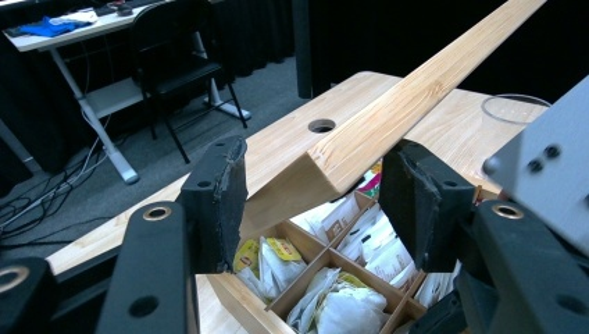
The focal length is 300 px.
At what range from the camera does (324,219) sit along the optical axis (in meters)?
0.282

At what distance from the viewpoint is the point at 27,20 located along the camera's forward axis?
155.3cm

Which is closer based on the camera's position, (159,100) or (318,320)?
(318,320)

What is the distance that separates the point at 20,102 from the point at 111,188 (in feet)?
2.194

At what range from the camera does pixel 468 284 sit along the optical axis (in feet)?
0.229

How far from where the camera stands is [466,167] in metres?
0.409

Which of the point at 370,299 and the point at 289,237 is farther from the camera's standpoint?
the point at 289,237

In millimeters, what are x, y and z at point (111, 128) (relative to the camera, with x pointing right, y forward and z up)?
(-1181, 1937, 249)

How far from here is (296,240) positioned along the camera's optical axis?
0.900 feet

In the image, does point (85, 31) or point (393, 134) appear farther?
point (85, 31)

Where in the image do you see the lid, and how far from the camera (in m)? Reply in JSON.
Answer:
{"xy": [418, 84], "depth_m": 0.102}

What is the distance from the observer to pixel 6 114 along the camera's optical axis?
1.555 m

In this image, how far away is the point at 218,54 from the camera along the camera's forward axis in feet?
7.013

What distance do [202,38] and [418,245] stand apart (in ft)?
7.598

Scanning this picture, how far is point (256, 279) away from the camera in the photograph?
0.826 feet

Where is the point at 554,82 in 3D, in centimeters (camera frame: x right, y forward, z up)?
(62.8, 72.2, 20.4)

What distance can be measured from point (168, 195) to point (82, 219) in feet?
4.280

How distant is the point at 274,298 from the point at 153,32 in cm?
145.9
